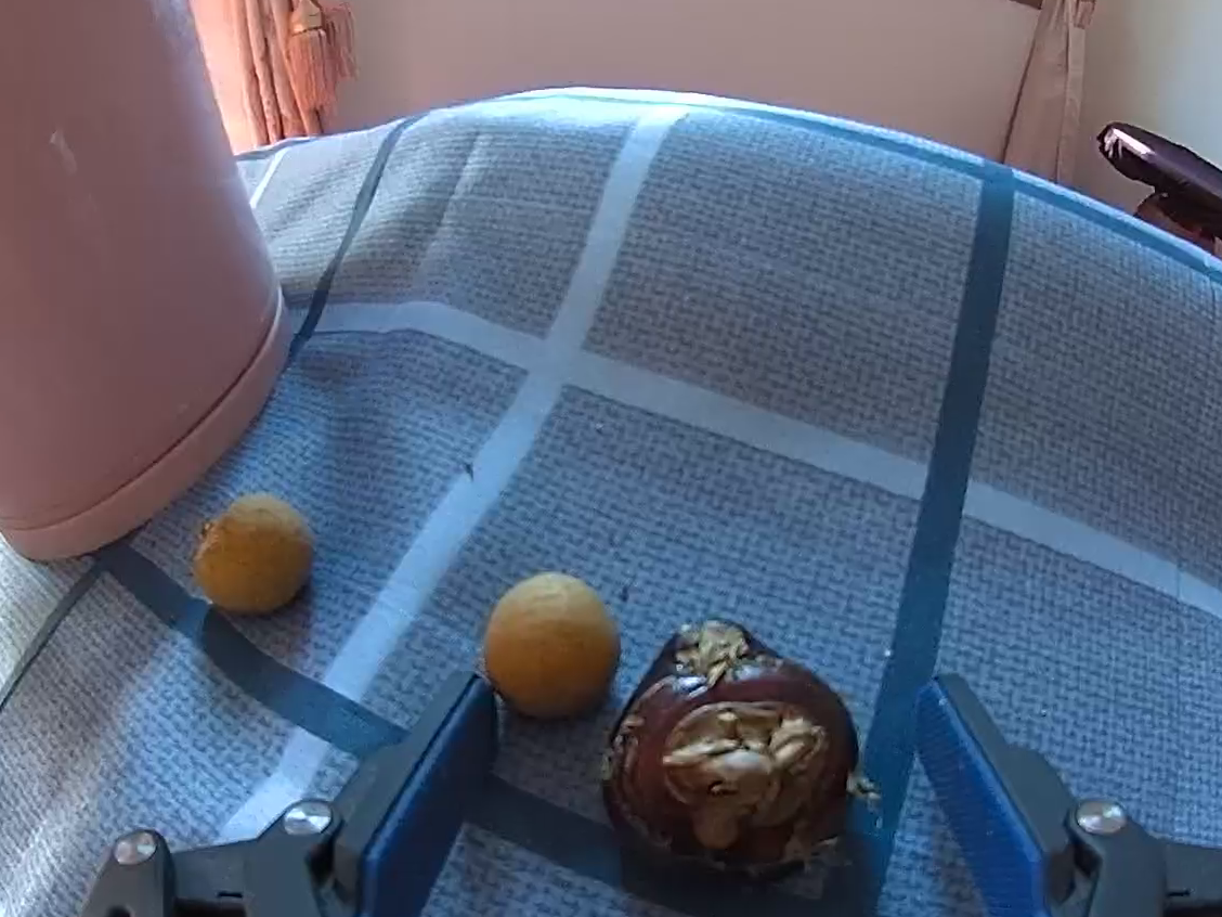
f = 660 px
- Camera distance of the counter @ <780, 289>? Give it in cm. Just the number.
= 16.5
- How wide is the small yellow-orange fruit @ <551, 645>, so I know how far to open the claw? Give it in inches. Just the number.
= 1.0
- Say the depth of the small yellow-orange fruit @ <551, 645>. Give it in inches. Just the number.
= 4.4
